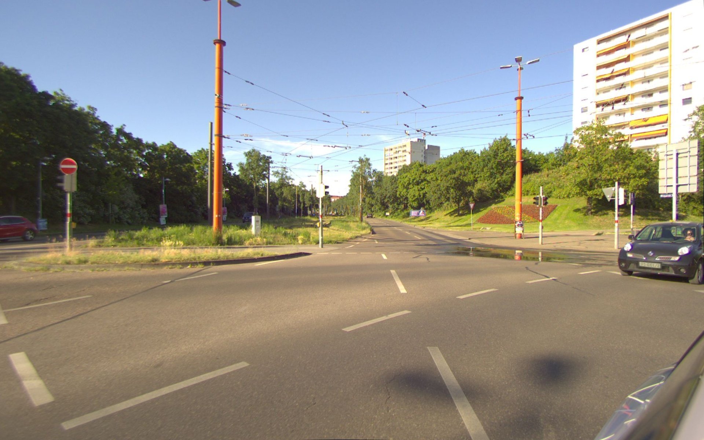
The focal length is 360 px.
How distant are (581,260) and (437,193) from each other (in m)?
42.7

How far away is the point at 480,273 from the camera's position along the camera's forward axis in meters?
9.51

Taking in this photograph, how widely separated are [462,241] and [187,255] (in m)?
17.3

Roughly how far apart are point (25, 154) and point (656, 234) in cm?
3827

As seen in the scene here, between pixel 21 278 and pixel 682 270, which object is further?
pixel 682 270

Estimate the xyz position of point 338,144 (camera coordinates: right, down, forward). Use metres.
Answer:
(-0.47, -3.99, 21.10)

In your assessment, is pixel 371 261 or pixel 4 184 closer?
pixel 371 261

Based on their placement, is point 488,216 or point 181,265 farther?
point 488,216

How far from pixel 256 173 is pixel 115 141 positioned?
20.5m

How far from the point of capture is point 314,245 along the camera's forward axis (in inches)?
704

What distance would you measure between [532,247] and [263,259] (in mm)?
13928

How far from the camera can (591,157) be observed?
40618 mm

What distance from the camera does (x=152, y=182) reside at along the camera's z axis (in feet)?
174

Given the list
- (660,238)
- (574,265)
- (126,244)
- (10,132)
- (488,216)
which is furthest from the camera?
(488,216)

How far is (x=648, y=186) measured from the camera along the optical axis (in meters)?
40.3

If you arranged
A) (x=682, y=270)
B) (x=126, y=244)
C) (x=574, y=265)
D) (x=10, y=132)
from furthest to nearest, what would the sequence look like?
(x=10, y=132) → (x=126, y=244) → (x=574, y=265) → (x=682, y=270)

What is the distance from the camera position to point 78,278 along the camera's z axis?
26.2ft

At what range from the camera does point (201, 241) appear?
18.1m

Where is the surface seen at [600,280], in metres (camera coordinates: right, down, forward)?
(6.12, 1.50, 8.81)

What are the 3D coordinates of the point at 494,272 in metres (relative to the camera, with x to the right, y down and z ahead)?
(3.89, 1.45, 9.64)

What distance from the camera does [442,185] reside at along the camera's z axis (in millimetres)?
55525

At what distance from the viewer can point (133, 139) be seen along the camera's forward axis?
47991 mm

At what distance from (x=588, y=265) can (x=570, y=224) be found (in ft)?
115
